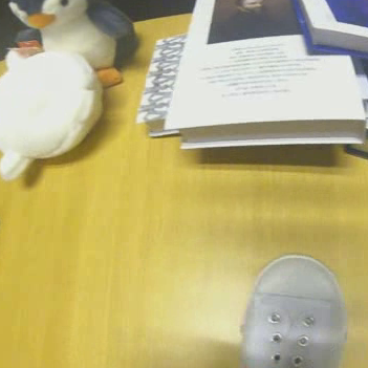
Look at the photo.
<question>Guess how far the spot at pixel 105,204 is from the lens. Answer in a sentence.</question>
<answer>Looking through the camera, the spot at pixel 105,204 is about 38.8 cm away.</answer>
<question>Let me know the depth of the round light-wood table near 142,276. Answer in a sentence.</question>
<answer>The distance from the camera to the round light-wood table near 142,276 is 33.6 cm.</answer>
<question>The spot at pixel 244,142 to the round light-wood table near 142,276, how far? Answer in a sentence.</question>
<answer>The distance of the spot at pixel 244,142 from the round light-wood table near 142,276 is about 18.1 cm.</answer>
